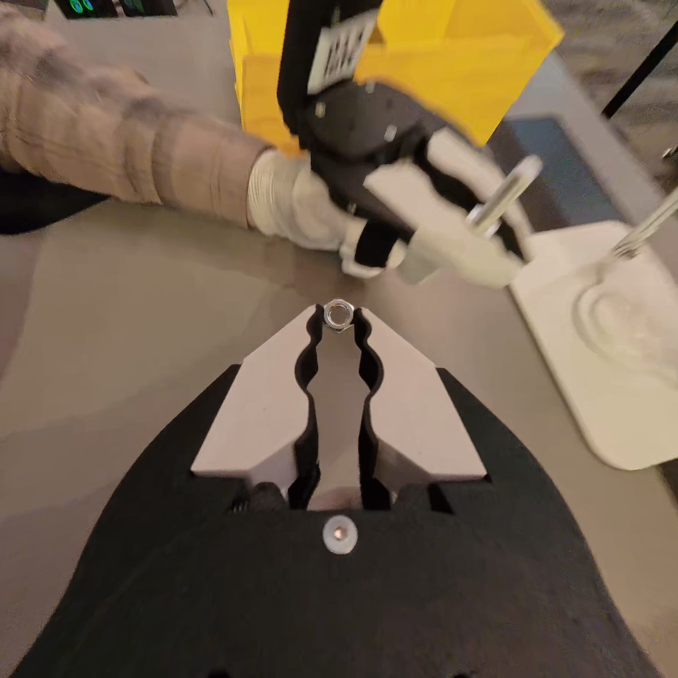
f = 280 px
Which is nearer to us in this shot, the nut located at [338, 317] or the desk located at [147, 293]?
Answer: the nut
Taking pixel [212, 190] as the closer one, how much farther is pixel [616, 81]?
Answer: 1449 millimetres
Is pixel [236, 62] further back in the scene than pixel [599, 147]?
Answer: no
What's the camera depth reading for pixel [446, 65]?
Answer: 254 millimetres
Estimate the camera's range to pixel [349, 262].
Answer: 235 millimetres
